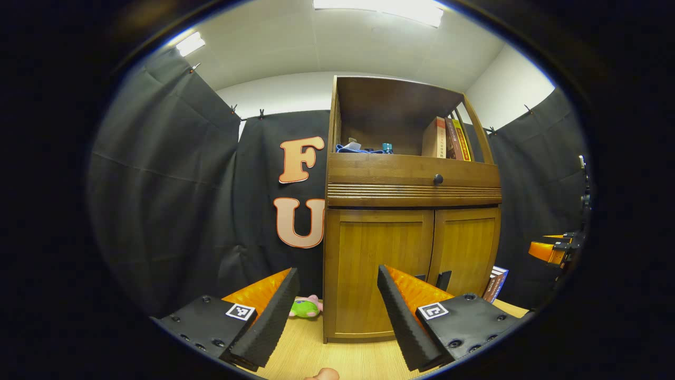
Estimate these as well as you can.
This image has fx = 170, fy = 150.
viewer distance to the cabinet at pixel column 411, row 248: 39.1 cm.
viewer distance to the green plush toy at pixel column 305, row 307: 61.9 cm.
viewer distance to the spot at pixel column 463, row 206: 39.1 cm.
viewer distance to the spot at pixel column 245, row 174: 98.3 cm.
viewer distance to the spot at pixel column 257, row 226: 96.0 cm.
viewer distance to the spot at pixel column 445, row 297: 7.1 cm.
